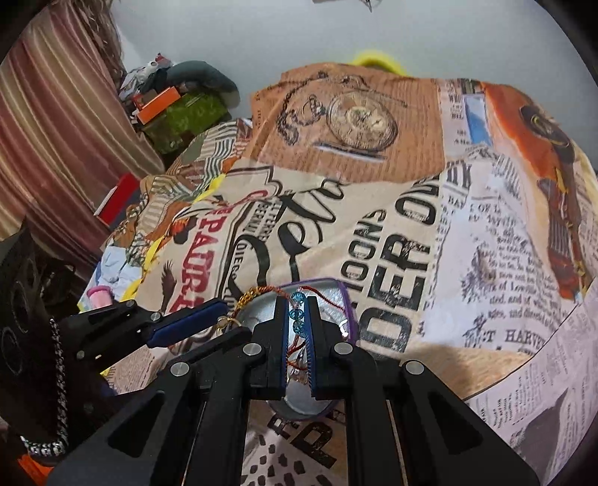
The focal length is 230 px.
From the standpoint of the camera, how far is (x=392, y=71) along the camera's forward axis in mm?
809

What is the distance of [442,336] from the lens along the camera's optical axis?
0.131 m

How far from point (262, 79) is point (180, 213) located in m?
1.299

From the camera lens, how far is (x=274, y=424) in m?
0.142

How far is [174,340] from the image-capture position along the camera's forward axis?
12.4cm

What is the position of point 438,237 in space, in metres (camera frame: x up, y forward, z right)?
(0.008, 0.173, 0.129)

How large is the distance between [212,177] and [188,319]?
74.7 centimetres

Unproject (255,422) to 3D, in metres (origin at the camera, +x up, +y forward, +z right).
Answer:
(-0.141, 0.146, -0.029)

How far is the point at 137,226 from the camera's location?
0.677 meters

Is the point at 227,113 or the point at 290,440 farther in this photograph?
the point at 227,113

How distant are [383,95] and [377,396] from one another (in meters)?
0.508

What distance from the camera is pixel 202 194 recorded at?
0.481 m

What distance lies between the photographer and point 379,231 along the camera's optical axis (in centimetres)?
18.9

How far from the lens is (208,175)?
0.787 meters

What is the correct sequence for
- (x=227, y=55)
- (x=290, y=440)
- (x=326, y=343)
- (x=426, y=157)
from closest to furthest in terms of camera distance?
1. (x=326, y=343)
2. (x=290, y=440)
3. (x=426, y=157)
4. (x=227, y=55)

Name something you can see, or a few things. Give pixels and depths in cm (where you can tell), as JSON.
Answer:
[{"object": "blue bead bracelet", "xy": [297, 310]}, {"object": "striped curtain", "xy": [56, 112]}, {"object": "tray", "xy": [345, 299], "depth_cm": 14.9}]

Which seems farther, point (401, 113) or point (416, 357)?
point (401, 113)

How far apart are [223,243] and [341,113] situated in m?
0.307
